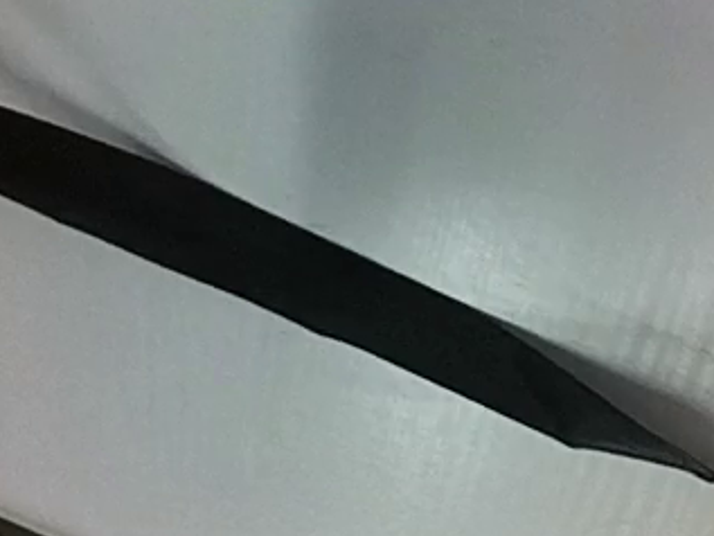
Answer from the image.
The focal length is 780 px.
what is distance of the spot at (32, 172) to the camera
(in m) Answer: It's 0.207 m away.
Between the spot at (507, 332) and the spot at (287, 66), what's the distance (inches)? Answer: Roughly 3.5 in in a straight line.
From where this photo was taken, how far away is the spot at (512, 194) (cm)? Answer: Approximately 18.6 cm.
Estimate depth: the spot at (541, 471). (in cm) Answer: The spot at (541, 471) sits about 21.3 cm away.
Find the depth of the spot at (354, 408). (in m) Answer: 0.218 m, roughly.
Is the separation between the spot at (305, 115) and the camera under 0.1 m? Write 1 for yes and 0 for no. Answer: 0
